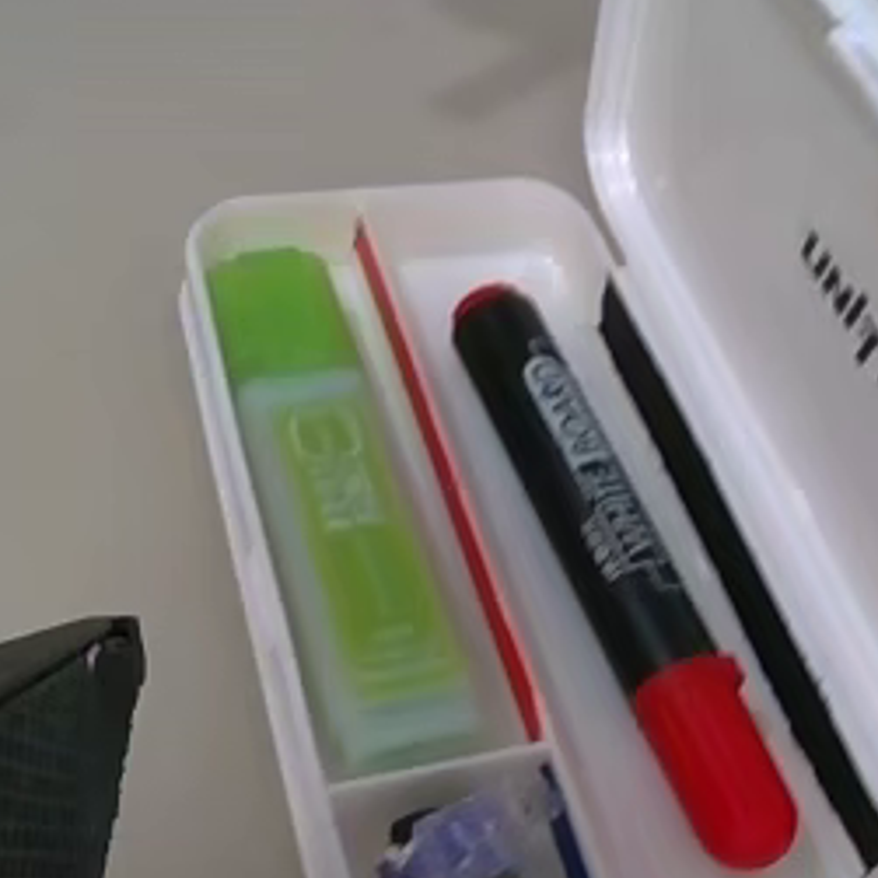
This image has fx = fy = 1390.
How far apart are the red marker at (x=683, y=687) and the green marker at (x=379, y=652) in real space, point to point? It's about 2.0 inches.
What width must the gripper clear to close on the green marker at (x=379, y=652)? About 1.0 inches, judging by the image.
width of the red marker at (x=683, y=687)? 0.7 inches, roughly.
